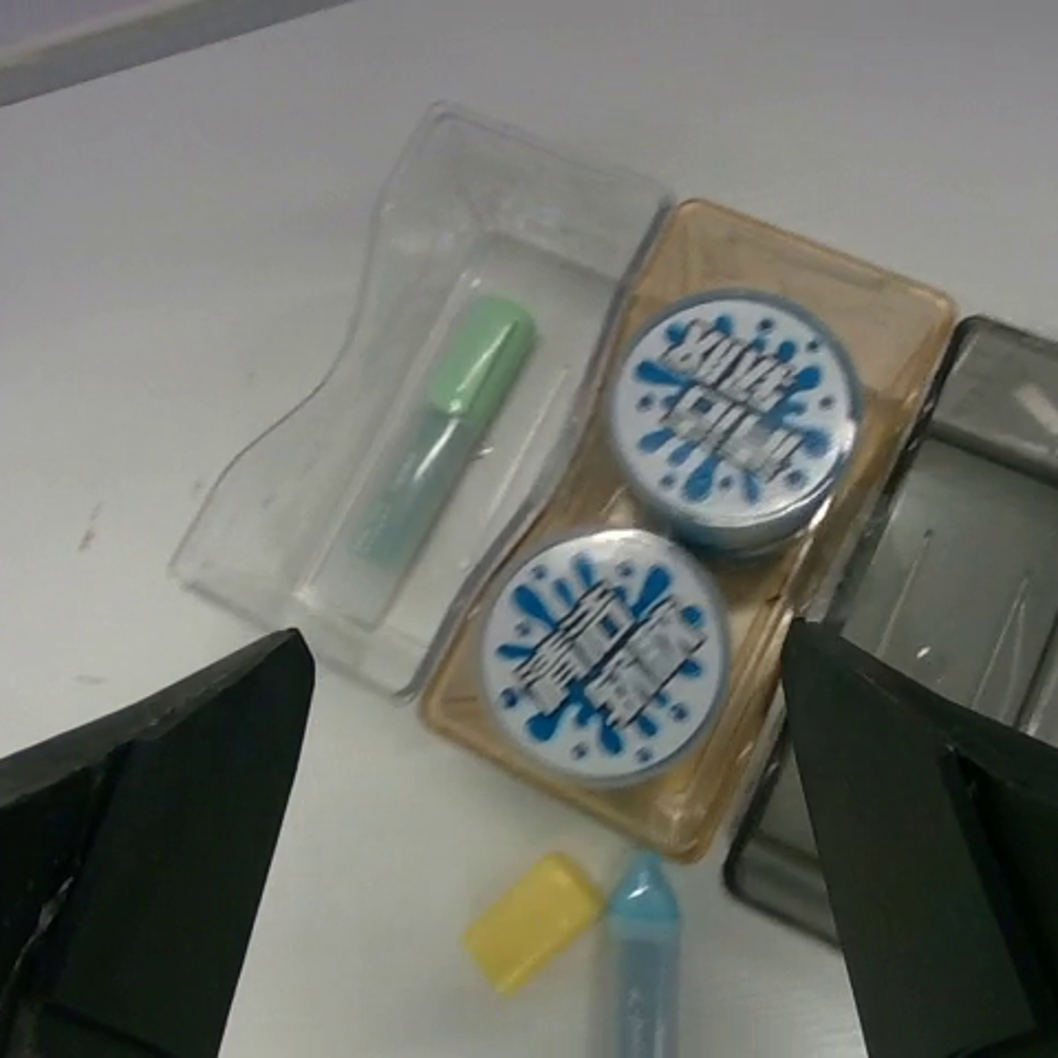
Q: length the yellow eraser at column 554, row 902 please
[cm] Tell me briefly.
A: Somewhere around 4.1 cm.
Q: At what distance from the camera does the yellow eraser at column 554, row 902 appear, in cm? Tell me briefly.
A: 25.4 cm from the camera.
Q: To pick up the yellow eraser at column 554, row 902, how wide is it across, in cm? Tell me briefly.
A: 2.2 cm
